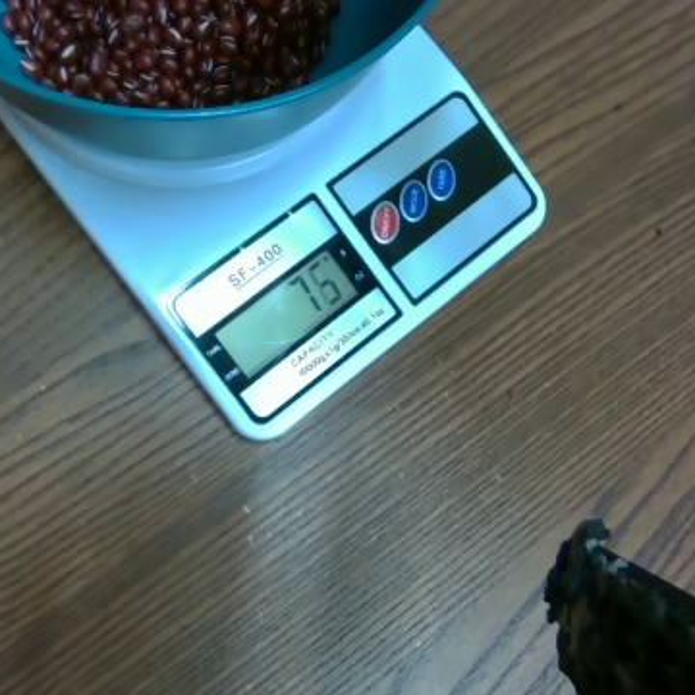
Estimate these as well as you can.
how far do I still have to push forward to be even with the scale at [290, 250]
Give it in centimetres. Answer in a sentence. Along the gripper's pointing direction, the scale at [290, 250] lies ahead of the fingertips by 14.8 centimetres.
